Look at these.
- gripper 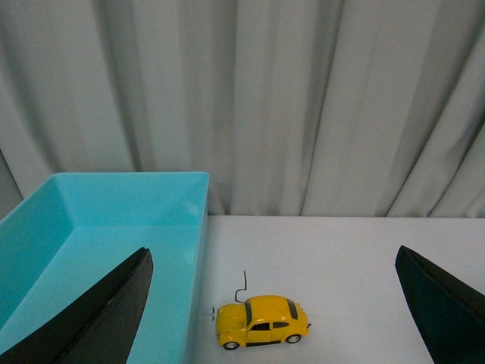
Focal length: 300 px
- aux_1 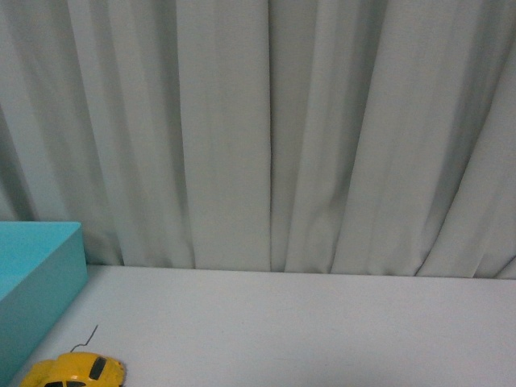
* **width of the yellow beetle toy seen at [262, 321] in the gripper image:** 50 mm
